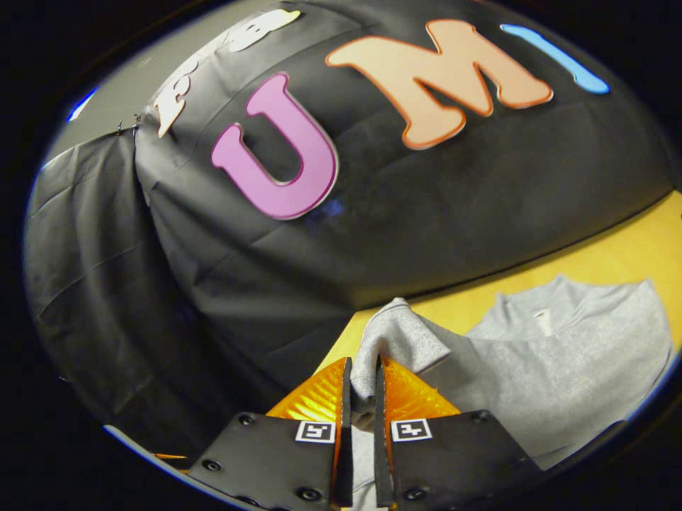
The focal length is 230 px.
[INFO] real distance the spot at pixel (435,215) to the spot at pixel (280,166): 0.326 m
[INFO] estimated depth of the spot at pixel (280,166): 0.423 m
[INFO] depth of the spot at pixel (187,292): 0.562 m
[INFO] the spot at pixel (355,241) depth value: 0.473 m
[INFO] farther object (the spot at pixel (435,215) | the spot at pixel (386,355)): the spot at pixel (435,215)
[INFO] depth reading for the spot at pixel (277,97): 0.351 m
